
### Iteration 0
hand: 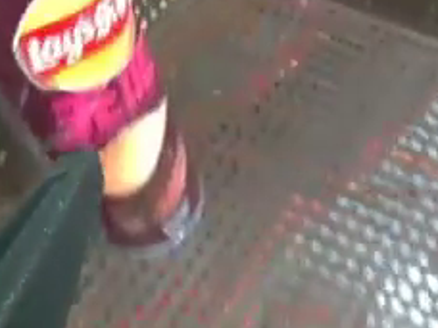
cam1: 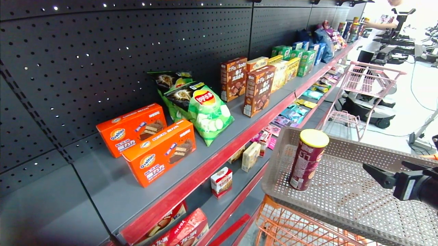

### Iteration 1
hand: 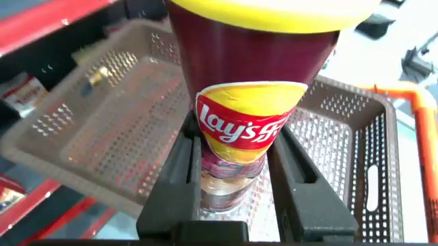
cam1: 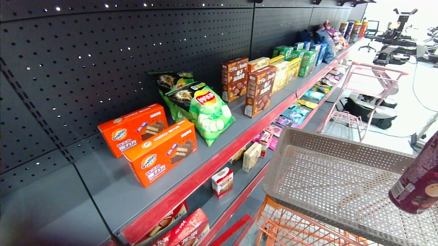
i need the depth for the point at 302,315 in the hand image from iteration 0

In camera coordinates, the point at 302,315 in the hand image from iteration 0 has a depth of 325mm.

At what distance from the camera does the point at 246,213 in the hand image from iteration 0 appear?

The range from the camera to the point at 246,213 in the hand image from iteration 0 is 362mm.

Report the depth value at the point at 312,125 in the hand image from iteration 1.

The distance between the lens and the point at 312,125 in the hand image from iteration 1 is 457mm.

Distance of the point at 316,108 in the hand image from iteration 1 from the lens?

The depth of the point at 316,108 in the hand image from iteration 1 is 471mm.

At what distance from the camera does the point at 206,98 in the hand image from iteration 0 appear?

The point at 206,98 in the hand image from iteration 0 appears at a camera distance of 407mm.

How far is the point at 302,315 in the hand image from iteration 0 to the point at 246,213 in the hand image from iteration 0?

The distance separating the point at 302,315 in the hand image from iteration 0 and the point at 246,213 in the hand image from iteration 0 is roughly 69mm.

